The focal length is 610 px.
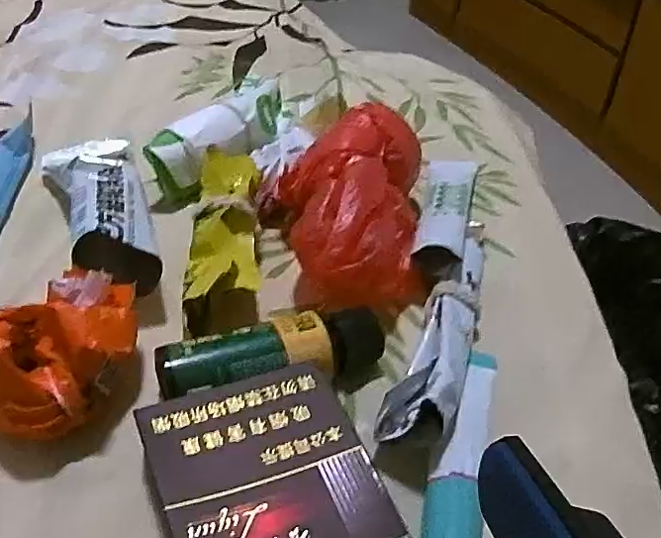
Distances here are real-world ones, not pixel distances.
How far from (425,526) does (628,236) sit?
387 millimetres

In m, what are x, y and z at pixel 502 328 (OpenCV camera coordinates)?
(0.064, 0.021, 0.219)

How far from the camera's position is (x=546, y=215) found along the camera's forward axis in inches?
10.95

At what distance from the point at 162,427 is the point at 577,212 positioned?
4.487 feet

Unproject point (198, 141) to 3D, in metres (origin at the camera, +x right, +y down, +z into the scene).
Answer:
(-0.055, -0.054, 0.249)

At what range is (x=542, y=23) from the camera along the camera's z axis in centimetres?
159.1

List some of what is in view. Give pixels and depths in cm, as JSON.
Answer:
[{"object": "green bottle", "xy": [264, 357], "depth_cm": 17.4}, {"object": "orange crumpled bag", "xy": [47, 357], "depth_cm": 16.0}, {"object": "red bag", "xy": [352, 211], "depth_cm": 20.3}, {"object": "teal tube", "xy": [457, 490], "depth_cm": 15.6}, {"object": "foil wrapper", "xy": [438, 362], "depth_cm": 17.5}, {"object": "wooden cabinet", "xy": [602, 13], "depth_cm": 137.7}]

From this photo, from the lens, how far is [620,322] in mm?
463

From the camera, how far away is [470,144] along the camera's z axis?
1.003ft

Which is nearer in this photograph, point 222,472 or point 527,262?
point 222,472

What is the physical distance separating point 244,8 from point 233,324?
36.4 centimetres

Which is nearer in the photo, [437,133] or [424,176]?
[424,176]

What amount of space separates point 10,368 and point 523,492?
127 millimetres

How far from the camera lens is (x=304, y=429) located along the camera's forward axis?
156 mm

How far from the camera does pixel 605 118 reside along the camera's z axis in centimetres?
148.4

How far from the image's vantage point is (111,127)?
292mm

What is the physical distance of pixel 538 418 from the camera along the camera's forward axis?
0.192 meters

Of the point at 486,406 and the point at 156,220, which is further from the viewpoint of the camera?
the point at 156,220
